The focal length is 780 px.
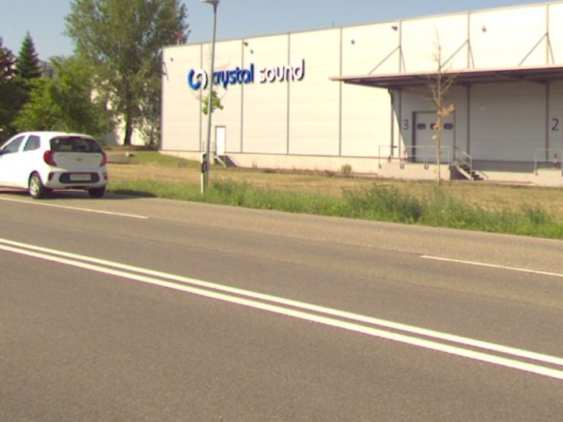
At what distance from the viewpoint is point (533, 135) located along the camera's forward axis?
4056 centimetres

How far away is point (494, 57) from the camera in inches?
1654

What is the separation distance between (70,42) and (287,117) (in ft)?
102

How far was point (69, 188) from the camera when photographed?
654 inches

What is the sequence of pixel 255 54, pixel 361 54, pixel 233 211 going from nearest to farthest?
pixel 233 211 < pixel 361 54 < pixel 255 54

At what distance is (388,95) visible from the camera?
47624 mm

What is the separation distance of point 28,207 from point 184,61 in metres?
47.9

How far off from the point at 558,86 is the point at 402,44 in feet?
35.6

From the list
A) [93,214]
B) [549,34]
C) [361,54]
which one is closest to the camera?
[93,214]

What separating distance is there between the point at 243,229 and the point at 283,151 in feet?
140

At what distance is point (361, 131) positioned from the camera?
49533 millimetres

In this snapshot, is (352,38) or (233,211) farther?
(352,38)

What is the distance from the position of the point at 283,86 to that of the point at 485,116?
1692 cm

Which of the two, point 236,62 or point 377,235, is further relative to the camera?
point 236,62

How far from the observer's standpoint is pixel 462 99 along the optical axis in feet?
144

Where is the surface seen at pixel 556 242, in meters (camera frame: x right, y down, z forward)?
(4.04, 0.46, 11.32)

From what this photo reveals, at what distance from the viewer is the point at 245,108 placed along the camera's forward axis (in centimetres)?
5766

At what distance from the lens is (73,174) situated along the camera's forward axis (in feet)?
54.3

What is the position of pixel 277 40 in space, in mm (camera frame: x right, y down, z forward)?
(-242, -11682, 54812)

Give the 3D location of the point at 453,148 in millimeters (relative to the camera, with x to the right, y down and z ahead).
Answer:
(9947, -3488, 44529)

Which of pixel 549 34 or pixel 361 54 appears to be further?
pixel 361 54

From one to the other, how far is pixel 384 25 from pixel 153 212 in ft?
115

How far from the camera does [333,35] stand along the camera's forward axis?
5078 centimetres
